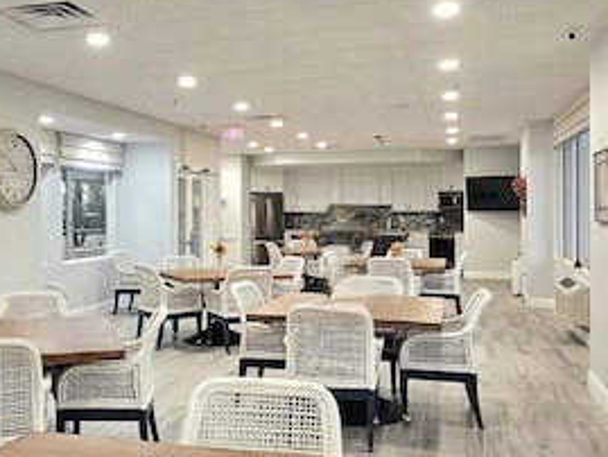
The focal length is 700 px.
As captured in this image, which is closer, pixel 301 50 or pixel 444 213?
pixel 301 50

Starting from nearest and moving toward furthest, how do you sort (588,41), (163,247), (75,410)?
(75,410), (588,41), (163,247)

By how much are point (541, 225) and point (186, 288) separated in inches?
234

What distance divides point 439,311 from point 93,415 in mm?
2530

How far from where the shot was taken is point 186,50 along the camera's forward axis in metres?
5.42

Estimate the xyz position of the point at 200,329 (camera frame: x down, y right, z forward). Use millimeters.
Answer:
(1115, -1181, 7654)

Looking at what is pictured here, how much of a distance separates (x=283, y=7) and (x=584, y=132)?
16.1ft

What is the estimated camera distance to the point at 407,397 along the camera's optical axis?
5.30 metres

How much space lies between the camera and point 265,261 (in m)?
16.0

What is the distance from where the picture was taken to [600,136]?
210 inches

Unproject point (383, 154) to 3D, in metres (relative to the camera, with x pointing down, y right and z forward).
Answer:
(-1.64, 1.69, 15.77)

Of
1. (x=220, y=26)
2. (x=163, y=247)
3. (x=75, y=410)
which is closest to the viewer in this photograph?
(x=75, y=410)

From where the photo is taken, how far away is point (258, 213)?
16.4 meters

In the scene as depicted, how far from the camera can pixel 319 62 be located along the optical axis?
19.6 feet

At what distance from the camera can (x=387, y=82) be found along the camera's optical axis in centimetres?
704

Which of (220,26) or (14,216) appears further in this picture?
(14,216)

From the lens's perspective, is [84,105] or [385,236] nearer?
[84,105]

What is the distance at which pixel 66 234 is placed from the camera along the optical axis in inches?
359

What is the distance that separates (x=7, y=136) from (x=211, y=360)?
9.51ft

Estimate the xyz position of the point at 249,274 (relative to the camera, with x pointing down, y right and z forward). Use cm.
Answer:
(46, -57, 695)

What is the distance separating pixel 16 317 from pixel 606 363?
13.5ft

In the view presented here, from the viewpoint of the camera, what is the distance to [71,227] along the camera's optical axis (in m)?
9.25

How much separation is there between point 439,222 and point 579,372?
10.8 m
